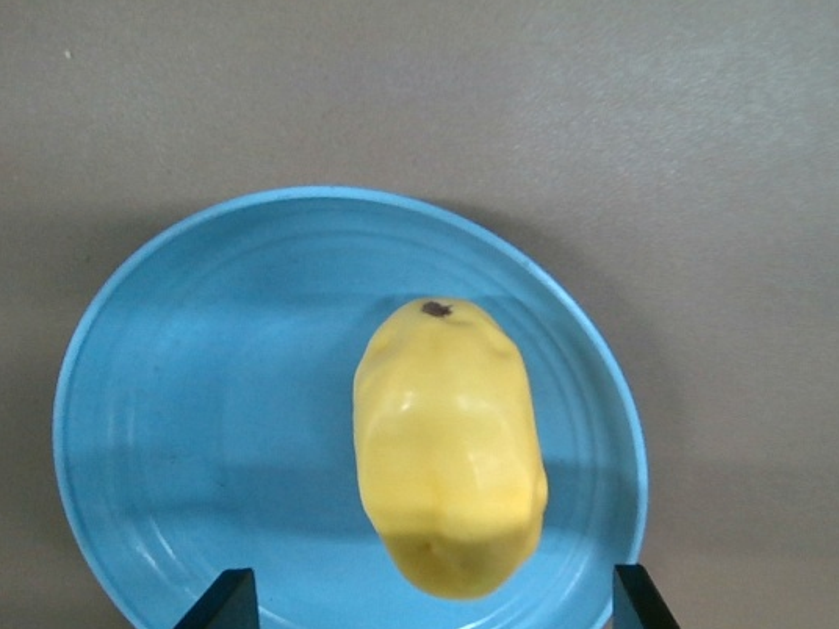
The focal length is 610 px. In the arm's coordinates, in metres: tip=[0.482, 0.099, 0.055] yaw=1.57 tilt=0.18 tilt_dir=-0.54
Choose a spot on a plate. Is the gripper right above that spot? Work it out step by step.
Plate: at (202, 423)
Where the gripper would land: (437, 578)
Error right in the picture ≈ -0.093 m
Error up in the picture ≈ 0.024 m
Picture right, in the arm's axes = (cos(yaw), sin(yaw)) = (cos(1.57), sin(1.57)) = (0.001, 1.000)
Picture up, in the arm's axes = (-sin(yaw), cos(yaw)) = (-1.000, 0.001)
Move = error right × picture right + error up × picture up = -0.093 × (0.001, 1.000) + 0.024 × (-1.000, 0.001) = (-0.024, -0.093) m
New position = tip + move = (0.482, 0.099) + (-0.024, -0.093) = (0.458, 0.006) m
Length of the move = √((-0.024)² + (-0.093)²) = 0.096 m
Lined up (within 0.02 m)? 0.096 ≥ 0.02, so no
